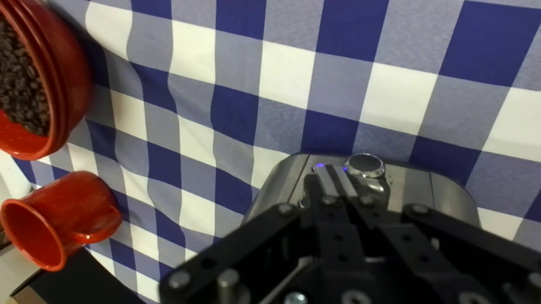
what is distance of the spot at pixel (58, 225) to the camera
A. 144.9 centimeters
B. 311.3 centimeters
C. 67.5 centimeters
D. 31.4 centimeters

D

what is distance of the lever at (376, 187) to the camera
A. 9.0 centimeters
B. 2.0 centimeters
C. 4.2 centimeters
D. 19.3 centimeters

D

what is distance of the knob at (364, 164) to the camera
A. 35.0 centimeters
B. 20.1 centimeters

B

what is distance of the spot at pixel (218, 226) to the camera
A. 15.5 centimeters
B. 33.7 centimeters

B

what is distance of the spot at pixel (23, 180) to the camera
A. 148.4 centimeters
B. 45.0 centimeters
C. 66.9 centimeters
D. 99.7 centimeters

B

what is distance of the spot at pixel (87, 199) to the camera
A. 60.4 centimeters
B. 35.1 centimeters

B

